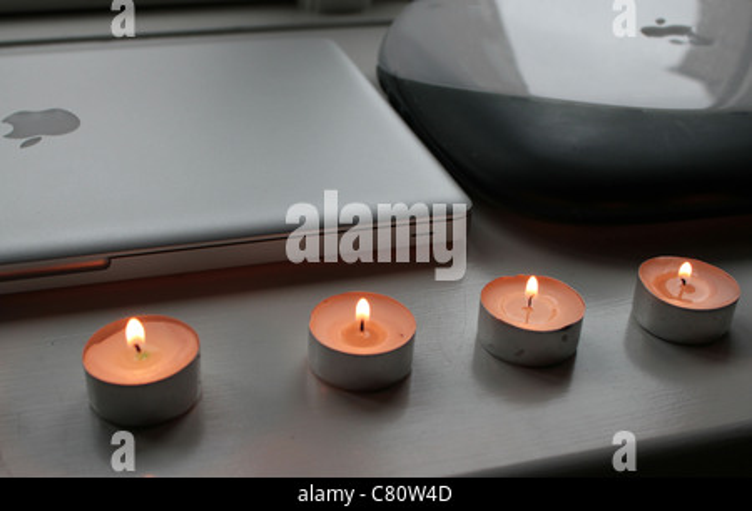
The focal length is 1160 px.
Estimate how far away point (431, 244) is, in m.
0.47
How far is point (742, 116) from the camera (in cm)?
49.1
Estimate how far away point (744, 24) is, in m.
0.54
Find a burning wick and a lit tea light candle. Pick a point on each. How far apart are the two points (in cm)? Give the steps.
Burning wick: pixel (530, 296), depth: about 42.4 cm
Lit tea light candle: pixel (142, 369), depth: about 38.3 cm
Offset across the image: about 13.6 cm
Depth offset = 42.4 - 38.3 = 4.1 cm
Total distance = sqrt(offset across the image^2 + depth offset^2) = sqrt(13.6^2 + 4.1^2) = 14.2 cm
